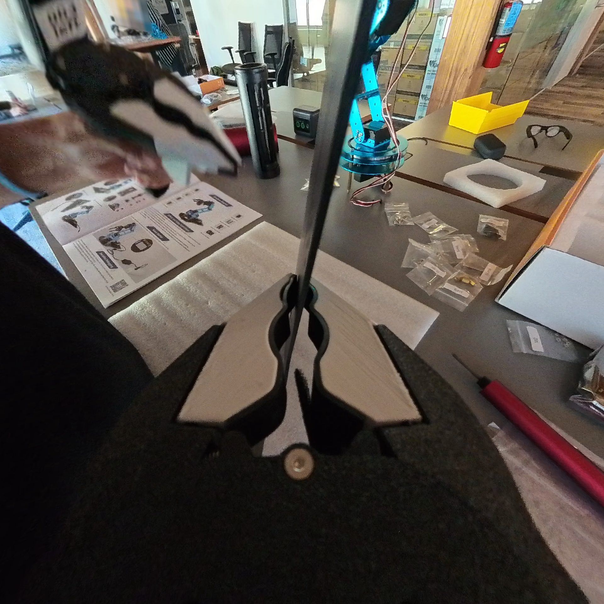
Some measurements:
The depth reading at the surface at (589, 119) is 3394mm.
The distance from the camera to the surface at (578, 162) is 1039mm.
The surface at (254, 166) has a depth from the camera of 551mm.
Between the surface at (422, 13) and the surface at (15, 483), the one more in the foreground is the surface at (15, 483).
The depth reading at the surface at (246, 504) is 46mm.
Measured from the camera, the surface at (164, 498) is 47mm away.
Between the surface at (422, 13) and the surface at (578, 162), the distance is 3502mm.
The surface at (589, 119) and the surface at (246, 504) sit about 5675mm from each other.
